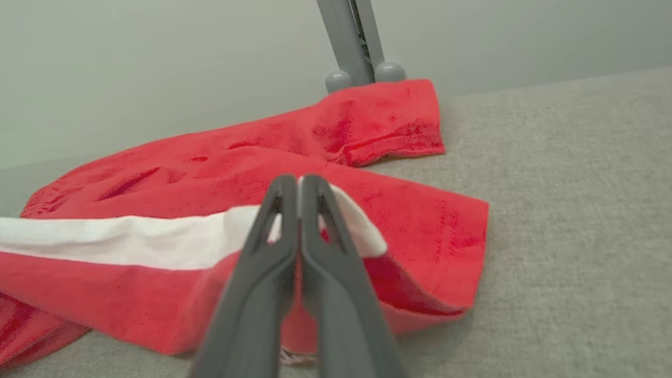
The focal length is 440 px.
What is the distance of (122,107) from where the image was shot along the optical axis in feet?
2.41

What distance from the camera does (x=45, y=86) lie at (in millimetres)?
734

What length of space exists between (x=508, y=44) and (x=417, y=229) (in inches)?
16.75

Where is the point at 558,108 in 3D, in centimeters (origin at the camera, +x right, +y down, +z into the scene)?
(12.7, -4.7, 25.7)

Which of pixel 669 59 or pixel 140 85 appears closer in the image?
pixel 669 59

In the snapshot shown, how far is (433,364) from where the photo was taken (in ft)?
0.53

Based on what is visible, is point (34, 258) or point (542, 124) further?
point (542, 124)

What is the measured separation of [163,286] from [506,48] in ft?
1.63

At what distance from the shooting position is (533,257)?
0.18 meters

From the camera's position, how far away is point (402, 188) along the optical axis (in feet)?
0.64

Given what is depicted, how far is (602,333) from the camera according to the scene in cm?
15.3

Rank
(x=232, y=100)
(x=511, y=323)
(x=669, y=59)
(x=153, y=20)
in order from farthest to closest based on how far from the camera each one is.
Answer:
(x=232, y=100) > (x=153, y=20) > (x=669, y=59) > (x=511, y=323)

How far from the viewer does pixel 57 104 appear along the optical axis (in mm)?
765

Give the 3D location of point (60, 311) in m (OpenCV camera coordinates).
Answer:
(-0.124, 0.056, 0.189)

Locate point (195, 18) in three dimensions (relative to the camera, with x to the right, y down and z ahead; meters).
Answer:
(-0.195, -0.237, 0.577)

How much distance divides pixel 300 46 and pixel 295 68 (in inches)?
1.45

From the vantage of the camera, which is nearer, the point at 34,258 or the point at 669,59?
the point at 34,258

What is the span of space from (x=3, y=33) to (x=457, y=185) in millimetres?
798

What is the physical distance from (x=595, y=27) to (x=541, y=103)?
312mm

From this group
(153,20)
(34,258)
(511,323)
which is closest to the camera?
(511,323)

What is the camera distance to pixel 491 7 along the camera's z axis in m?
0.50

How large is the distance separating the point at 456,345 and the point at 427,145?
0.12m

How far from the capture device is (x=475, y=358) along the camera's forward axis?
157 mm
